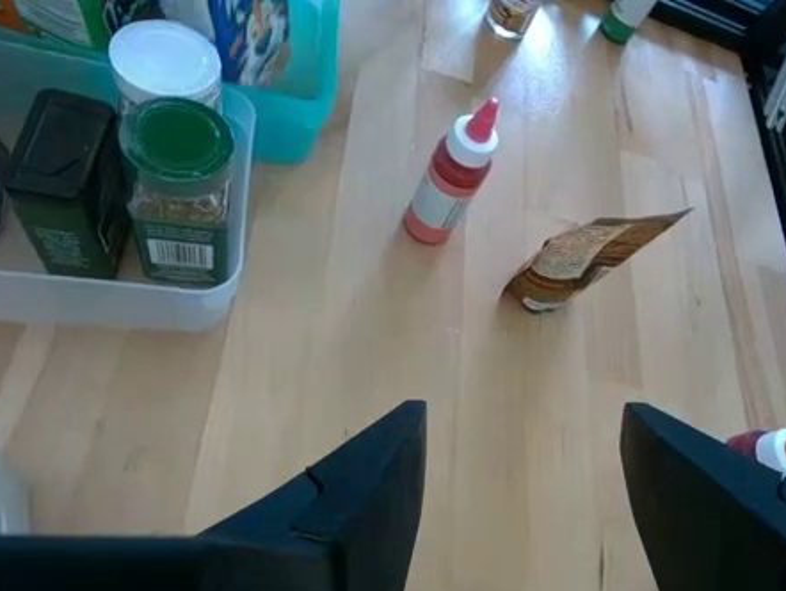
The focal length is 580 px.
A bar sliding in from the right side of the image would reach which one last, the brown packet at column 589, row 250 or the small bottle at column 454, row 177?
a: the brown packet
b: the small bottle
b: the small bottle
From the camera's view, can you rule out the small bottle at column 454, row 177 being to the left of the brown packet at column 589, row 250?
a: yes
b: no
b: no
